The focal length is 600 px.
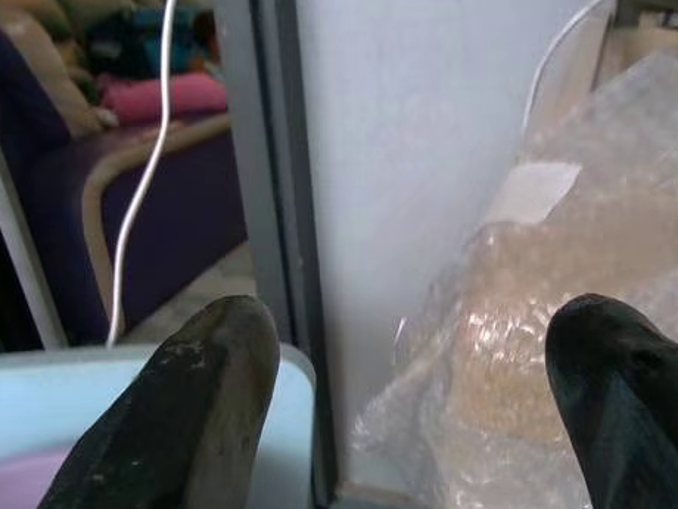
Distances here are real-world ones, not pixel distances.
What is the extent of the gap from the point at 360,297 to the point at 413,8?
375 mm

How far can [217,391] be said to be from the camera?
0.071 meters

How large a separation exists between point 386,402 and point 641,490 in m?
0.170

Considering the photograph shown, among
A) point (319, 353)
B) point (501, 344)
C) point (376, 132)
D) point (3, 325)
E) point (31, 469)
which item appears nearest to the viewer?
point (501, 344)

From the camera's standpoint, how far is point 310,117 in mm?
757

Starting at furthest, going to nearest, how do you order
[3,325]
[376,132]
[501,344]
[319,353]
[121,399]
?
[3,325] > [319,353] > [376,132] > [501,344] > [121,399]

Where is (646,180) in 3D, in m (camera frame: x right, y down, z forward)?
(0.100, -0.024, 0.191)

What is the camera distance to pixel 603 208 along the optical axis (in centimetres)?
19.2

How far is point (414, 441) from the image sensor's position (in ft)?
0.761

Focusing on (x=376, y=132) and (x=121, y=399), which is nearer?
(x=121, y=399)

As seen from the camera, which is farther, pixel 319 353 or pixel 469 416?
pixel 319 353

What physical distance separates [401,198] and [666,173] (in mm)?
572

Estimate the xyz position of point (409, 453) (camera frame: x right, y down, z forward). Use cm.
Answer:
(2.8, 8.1, 23.5)

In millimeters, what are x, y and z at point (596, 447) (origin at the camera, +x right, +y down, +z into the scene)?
(36, 27, 81)

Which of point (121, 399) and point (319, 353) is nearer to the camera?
point (121, 399)

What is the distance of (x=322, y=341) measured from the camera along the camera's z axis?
870 millimetres

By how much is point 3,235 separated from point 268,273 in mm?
659

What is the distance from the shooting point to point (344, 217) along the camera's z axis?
797 mm

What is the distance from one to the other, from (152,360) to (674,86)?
0.215 m

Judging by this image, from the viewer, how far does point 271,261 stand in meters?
0.802

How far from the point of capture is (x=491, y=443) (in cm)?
20.0

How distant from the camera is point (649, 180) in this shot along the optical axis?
190mm

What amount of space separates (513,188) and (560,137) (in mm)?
29
